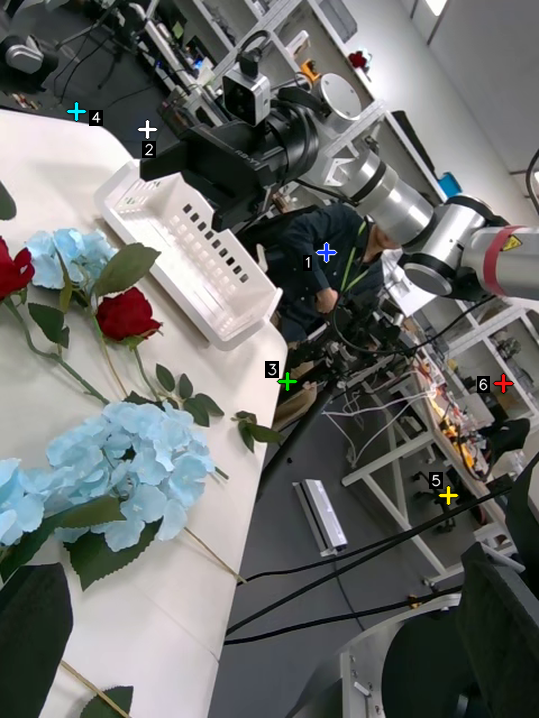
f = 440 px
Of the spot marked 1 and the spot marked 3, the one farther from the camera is the spot marked 1.
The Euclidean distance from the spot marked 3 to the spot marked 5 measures 295cm.
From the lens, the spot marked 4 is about 291cm away.
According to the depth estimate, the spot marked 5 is 374cm from the camera.
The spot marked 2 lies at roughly 393cm from the camera.
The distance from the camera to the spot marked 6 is 421cm.
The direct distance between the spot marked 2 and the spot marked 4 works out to 112cm.
